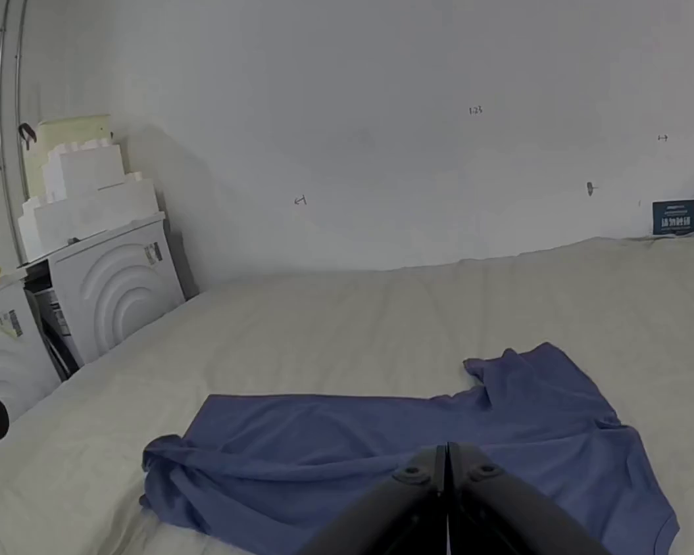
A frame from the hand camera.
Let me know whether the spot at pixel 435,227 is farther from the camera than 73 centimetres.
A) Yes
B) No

A

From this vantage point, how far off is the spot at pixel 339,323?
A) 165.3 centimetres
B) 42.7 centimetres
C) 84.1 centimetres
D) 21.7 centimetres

C

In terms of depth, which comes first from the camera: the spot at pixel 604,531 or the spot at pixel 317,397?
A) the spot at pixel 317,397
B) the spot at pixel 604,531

B

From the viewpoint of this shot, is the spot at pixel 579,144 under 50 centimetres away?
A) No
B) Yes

A

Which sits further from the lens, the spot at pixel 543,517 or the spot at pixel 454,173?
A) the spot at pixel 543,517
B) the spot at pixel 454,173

B

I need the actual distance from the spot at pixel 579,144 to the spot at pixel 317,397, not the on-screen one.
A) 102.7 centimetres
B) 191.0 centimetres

A

